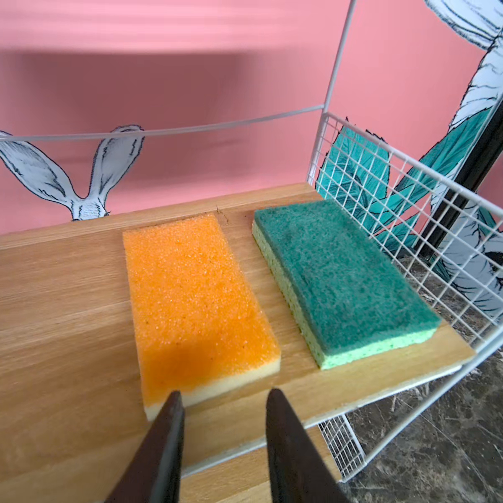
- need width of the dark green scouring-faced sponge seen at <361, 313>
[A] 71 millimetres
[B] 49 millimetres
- A
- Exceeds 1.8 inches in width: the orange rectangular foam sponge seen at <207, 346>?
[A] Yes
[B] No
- A
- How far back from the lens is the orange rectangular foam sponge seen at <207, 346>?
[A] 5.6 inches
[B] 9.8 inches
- A
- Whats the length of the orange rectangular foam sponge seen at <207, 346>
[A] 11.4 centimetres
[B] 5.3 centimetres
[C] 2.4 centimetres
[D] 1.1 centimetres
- A
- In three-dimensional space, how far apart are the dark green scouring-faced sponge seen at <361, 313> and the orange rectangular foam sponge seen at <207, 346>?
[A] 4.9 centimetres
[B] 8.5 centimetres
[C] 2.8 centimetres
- B
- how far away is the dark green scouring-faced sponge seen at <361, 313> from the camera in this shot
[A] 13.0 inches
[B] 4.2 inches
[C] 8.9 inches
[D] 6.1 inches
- D
